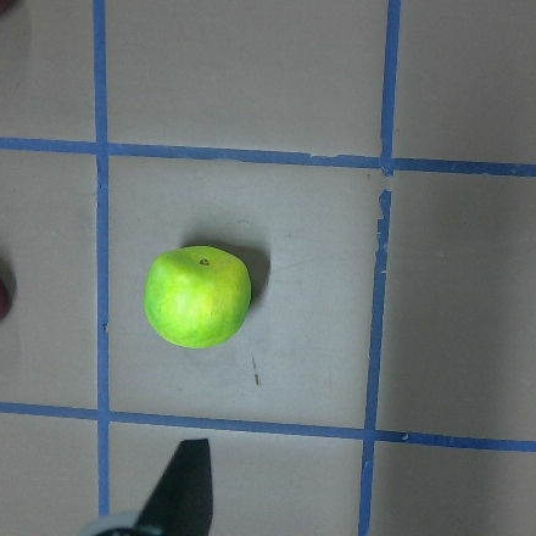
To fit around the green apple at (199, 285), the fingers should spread 78 mm.
